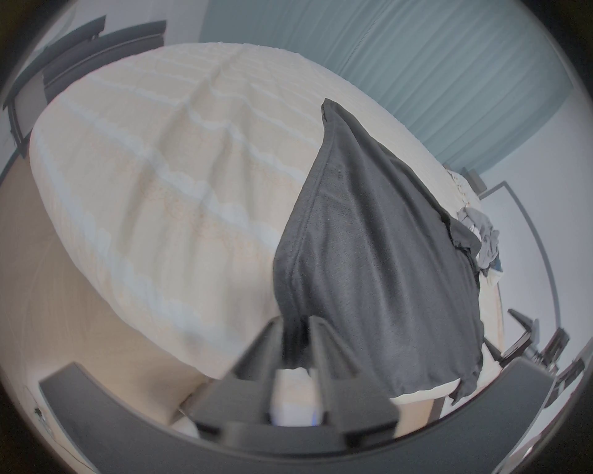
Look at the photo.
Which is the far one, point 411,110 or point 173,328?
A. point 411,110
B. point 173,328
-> A
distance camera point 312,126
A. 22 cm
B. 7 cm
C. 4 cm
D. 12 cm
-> A
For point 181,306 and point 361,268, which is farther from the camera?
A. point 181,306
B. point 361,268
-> B
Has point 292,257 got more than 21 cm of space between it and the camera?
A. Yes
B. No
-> B
